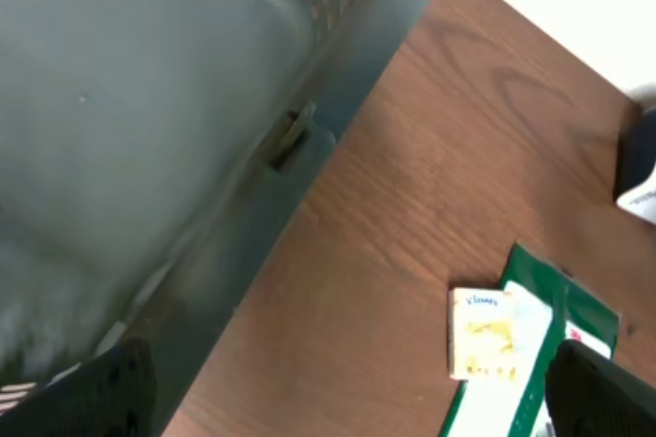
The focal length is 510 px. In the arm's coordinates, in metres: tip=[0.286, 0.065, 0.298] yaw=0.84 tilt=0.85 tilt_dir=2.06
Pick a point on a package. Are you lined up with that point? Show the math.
Package: pixel (497, 434)
Where the gripper would land if it went straight down: (193, 359)
Offset right in the picture: about 0.252 m
Offset up in the picture: about -0.059 m
Picture right, in the arm's axes = (cos(yaw), sin(yaw)) = (cos(0.84), sin(0.84)) = (0.667, 0.745)
Picture up, in the arm's axes = (-sin(yaw), cos(yaw)) = (-0.745, 0.667)
Move = offset right * picture right + offset up * picture up = 0.252 * (0.667, 0.745) + (-0.059) * (-0.745, 0.667) = (0.212, 0.148) m
Target = tip + move = (0.286, 0.065) + (0.212, 0.148) = (0.498, 0.213) m
Length of the move = sqrt(0.212^2 + 0.148^2) = 0.259 m
Lined up (within 0.02 m)? 0.259 >= 0.02, so no
